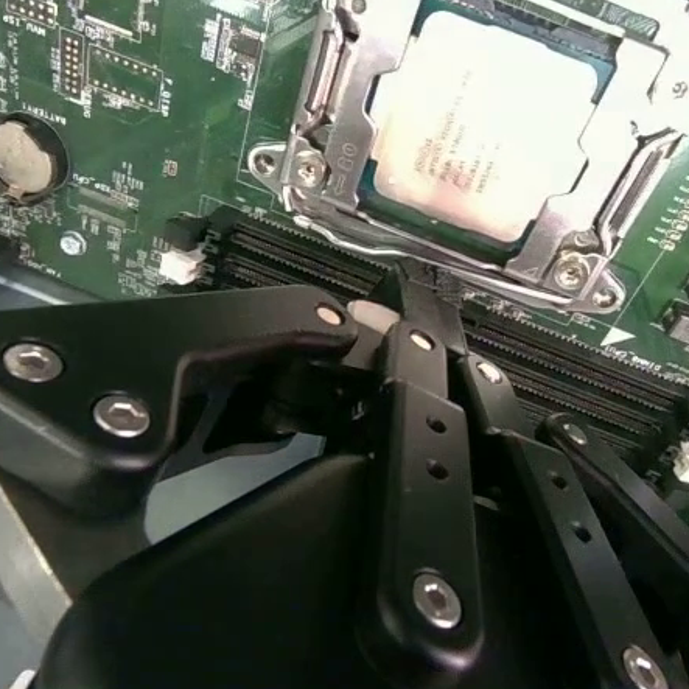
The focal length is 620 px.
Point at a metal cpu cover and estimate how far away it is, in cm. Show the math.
Location: (492, 132)
Opposite edges: (313, 48), (662, 176)
Span in pixels = sqrt((662 - 313)^2 + (176 - 48)^2) = 372 px
Real span: about 8.3 cm
Distance from the camera = focal length * real span / span in pixels = 620 * 8.3 / 372 = 13.8 cm
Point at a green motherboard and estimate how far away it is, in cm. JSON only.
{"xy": [160, 67], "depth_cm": 15.2}
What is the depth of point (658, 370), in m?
0.168
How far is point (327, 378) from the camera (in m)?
0.108
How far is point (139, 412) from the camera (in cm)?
7.1
